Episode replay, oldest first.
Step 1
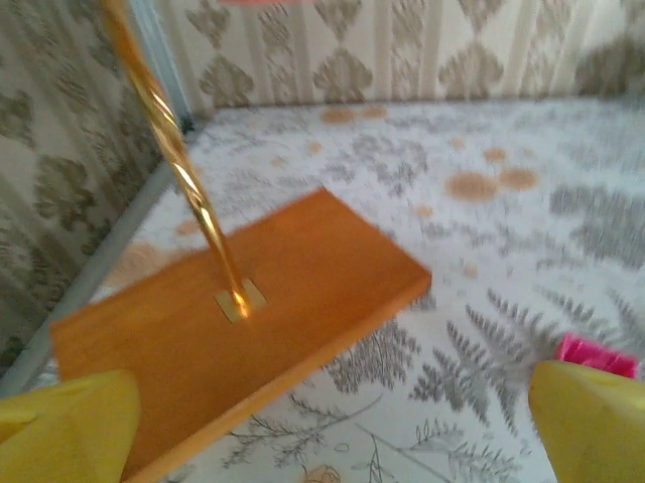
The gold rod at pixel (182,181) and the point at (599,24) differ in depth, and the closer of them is the gold rod at pixel (182,181).
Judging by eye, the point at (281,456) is 0.19 m from the camera.
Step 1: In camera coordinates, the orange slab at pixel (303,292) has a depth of 0.24 m.
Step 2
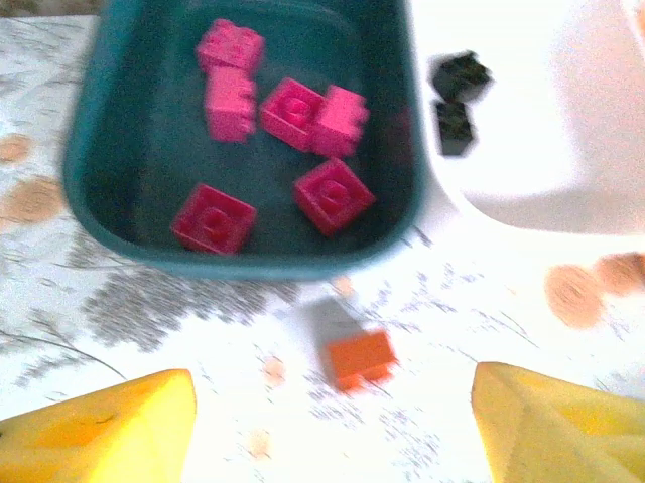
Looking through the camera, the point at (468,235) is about 0.21 m away.
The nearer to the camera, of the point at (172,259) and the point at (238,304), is the point at (172,259).
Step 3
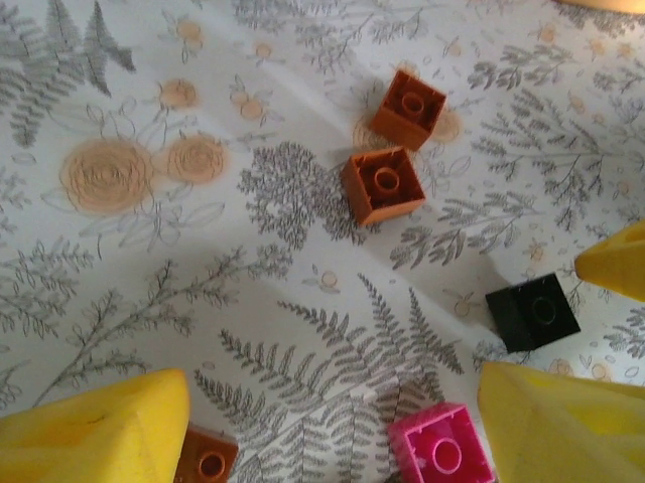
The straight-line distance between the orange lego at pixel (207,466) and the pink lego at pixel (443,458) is 0.09 m.
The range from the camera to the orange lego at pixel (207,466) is 0.14 m.
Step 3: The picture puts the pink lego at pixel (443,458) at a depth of 0.16 m.
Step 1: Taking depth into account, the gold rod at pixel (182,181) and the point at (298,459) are 0.15 m apart.
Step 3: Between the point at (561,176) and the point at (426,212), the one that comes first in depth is the point at (426,212).
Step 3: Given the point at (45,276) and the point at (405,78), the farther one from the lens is the point at (405,78).
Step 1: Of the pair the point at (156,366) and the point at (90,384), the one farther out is the point at (156,366).
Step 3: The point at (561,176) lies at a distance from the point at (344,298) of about 0.17 m.
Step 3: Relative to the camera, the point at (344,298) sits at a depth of 0.19 m.
